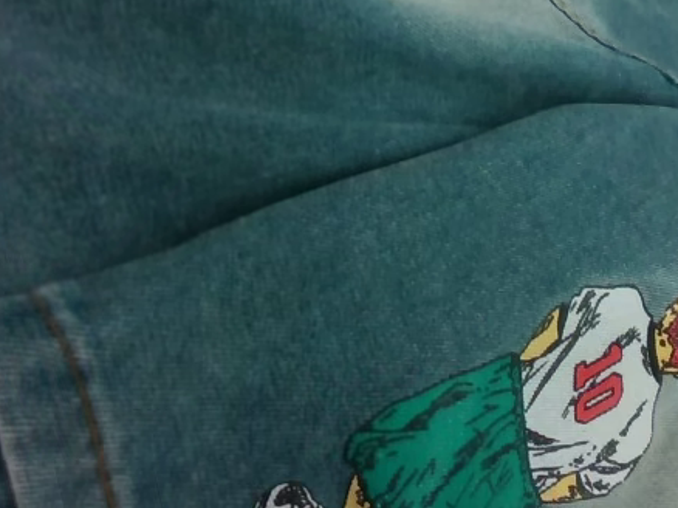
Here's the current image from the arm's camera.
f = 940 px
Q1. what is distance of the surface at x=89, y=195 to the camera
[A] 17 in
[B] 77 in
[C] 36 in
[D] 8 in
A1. D

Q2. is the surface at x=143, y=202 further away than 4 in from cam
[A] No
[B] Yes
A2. B

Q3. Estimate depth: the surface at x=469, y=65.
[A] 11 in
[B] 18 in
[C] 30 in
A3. A

